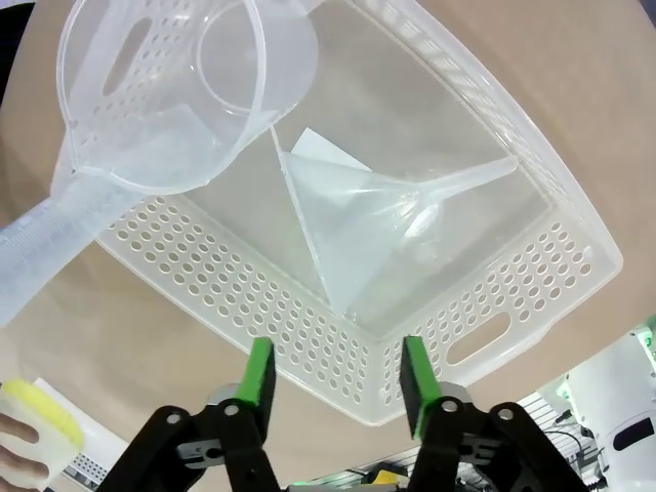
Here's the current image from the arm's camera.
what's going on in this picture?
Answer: A black gripper with green tips is open near a pale perforated basket with a translucent funnel in it, while a clear plastic vessel sits at the upper left.
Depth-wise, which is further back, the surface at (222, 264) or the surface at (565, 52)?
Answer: surface at (222, 264)
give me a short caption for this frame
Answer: Gripper above a basket holding a funnel
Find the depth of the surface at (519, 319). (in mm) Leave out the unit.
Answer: 206
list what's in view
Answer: A perforated basket, a funnel, a clear plastic container, two green-tipped gripper fingers, part of a hand and some white equipment at the edges.
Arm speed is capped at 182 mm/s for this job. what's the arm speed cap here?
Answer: 182 mm/s
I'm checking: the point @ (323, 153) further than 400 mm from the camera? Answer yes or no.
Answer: No
